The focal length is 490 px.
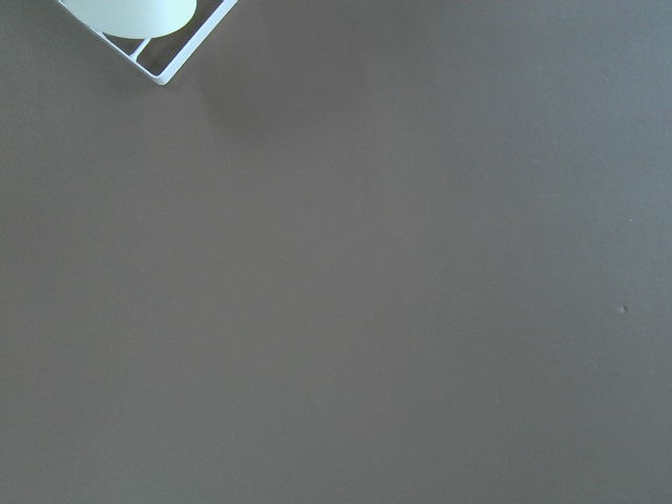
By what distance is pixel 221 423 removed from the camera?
37.0cm

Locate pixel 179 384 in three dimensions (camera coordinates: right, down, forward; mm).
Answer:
(-119, 98, 370)

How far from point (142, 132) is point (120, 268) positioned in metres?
0.106

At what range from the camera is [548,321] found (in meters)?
0.389

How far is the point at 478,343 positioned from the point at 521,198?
12.1 cm

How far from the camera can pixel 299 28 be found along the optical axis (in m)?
0.387

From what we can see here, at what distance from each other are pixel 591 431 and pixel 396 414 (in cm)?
15.7

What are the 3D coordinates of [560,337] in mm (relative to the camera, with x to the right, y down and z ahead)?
(178, 66, 389)

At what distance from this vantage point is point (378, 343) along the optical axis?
380 mm

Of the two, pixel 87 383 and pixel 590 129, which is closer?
pixel 87 383

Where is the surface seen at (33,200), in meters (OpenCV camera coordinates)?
(-0.230, -0.042, 0.370)

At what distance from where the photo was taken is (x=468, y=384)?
1.256 ft

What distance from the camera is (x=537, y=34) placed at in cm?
39.9

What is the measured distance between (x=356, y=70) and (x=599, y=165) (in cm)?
21.1

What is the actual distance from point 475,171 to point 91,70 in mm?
310

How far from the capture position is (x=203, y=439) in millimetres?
369

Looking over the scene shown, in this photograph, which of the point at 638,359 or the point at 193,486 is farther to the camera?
the point at 638,359

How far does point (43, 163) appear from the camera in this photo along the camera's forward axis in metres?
0.371

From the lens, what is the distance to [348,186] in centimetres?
38.4

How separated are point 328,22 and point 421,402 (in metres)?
0.309
